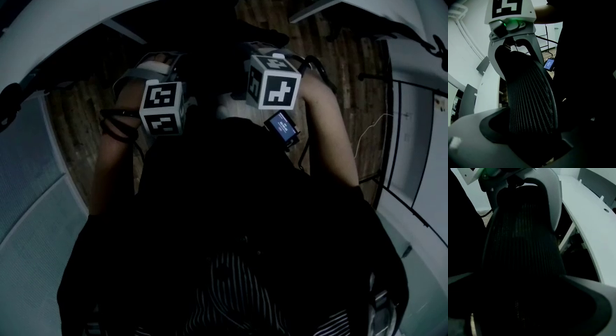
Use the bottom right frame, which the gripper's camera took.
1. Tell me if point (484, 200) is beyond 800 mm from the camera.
yes
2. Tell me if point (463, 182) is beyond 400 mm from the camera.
yes
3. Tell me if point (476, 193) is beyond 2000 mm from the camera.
no
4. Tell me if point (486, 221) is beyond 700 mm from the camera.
yes
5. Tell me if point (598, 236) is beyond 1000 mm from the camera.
no
